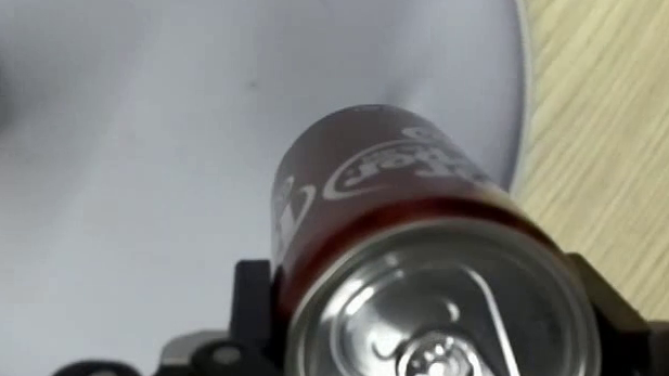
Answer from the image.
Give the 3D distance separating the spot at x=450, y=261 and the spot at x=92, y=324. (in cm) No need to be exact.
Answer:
That's roughly 21 centimeters.
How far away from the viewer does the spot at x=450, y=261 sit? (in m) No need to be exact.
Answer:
Approximately 0.14 meters.
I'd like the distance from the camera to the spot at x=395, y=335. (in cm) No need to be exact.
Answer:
14 centimeters or so.
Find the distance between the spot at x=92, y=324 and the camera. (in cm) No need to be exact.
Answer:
Roughly 30 centimeters.
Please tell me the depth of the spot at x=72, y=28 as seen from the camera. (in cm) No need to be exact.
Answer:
The spot at x=72, y=28 sits about 27 centimeters away.
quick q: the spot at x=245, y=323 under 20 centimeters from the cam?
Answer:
Yes.
